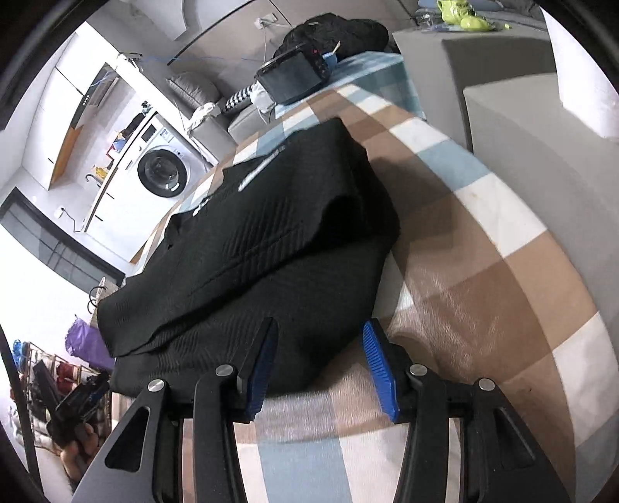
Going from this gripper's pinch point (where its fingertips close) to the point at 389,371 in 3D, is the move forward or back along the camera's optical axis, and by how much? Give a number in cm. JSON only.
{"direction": "back", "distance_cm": 5.2}

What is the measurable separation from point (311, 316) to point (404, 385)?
7.8 cm

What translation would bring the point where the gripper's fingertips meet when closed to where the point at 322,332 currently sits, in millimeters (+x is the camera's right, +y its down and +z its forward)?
(1, 3, 7)

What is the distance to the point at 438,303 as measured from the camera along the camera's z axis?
121mm

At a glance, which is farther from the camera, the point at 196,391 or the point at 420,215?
the point at 420,215

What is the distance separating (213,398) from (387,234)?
0.140m

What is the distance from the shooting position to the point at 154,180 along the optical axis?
66.60 inches

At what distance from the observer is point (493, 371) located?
87 millimetres

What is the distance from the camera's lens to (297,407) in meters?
0.128

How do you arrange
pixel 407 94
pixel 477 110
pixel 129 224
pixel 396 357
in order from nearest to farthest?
pixel 396 357, pixel 477 110, pixel 407 94, pixel 129 224

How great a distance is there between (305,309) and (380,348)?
2.40 inches

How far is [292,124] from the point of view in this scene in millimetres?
383

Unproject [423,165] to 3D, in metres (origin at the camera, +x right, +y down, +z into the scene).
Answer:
(0.090, -0.087, 0.177)

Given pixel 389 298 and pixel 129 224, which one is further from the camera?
pixel 129 224

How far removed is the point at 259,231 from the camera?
0.154 meters

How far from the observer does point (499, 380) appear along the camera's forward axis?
0.273 ft

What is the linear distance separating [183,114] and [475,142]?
204.8 centimetres

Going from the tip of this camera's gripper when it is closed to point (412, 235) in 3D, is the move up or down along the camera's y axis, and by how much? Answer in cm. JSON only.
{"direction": "up", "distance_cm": 5.7}

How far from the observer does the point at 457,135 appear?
0.453 metres

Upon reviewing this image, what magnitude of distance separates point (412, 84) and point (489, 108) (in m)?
0.839

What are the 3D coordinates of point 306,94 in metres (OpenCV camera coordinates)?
(-0.050, -0.690, 0.772)

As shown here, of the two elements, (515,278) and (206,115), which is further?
(206,115)

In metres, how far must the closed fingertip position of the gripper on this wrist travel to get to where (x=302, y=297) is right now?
0.026

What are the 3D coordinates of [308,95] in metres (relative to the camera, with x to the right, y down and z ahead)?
(-0.042, -0.686, 0.773)

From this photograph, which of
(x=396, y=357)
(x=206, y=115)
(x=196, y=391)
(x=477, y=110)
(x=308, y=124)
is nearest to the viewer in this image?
(x=196, y=391)

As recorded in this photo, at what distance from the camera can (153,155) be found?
1.489m
